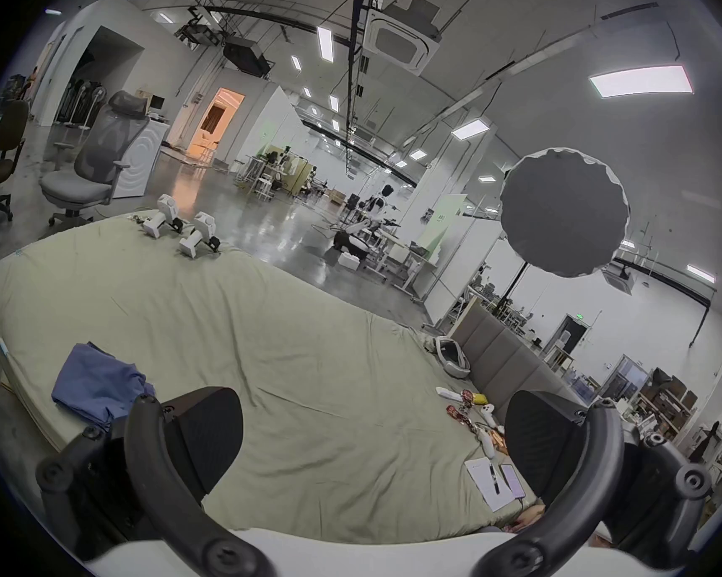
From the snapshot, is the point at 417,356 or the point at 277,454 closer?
the point at 277,454

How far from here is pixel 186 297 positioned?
0.64 metres

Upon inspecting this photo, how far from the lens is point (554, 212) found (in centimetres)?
101.6

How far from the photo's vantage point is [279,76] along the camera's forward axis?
17.166 feet

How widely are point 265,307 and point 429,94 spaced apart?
7578mm

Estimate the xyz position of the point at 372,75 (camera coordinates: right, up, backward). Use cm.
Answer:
(24.8, 681.9, -558.3)

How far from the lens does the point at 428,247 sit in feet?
13.76

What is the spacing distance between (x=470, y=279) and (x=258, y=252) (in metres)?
2.70

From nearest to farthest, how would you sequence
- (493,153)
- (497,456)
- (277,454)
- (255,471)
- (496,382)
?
(255,471) → (277,454) → (497,456) → (496,382) → (493,153)

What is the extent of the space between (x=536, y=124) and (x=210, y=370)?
7.03m

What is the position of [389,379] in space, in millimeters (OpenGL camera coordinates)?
(105, -353, -868)

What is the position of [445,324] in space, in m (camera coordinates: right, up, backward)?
(1.461, -0.643, -3.941)

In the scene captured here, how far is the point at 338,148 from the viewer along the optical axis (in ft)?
23.51

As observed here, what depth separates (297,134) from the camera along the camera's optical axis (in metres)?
6.82

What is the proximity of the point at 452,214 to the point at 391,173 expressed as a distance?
4174 millimetres

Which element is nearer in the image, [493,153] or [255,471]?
[255,471]

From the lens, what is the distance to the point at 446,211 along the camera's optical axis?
4.32 metres

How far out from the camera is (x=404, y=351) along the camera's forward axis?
1155mm

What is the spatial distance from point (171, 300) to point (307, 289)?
0.69 meters

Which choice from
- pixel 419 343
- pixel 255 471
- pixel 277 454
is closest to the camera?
pixel 255 471

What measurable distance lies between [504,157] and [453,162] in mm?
2021

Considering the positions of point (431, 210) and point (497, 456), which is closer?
point (497, 456)

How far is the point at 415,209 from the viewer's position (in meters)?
6.17
